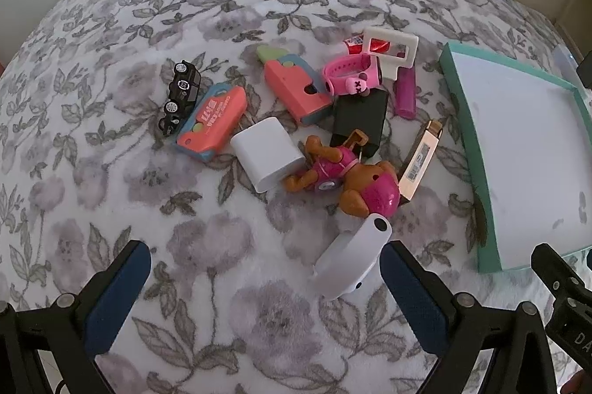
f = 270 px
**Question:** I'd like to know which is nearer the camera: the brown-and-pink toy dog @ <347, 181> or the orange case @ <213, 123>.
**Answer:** The brown-and-pink toy dog is closer.

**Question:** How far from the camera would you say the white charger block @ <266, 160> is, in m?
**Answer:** Approximately 0.19 m.

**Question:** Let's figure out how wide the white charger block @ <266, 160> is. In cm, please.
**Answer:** Just about 4 cm.

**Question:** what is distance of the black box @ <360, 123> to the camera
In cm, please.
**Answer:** The camera is 19 cm from the black box @ <360, 123>.

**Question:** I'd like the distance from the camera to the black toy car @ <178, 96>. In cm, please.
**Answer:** Depth: 22 cm.

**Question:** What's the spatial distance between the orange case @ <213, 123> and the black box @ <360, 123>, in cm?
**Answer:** It comes to 12 cm.

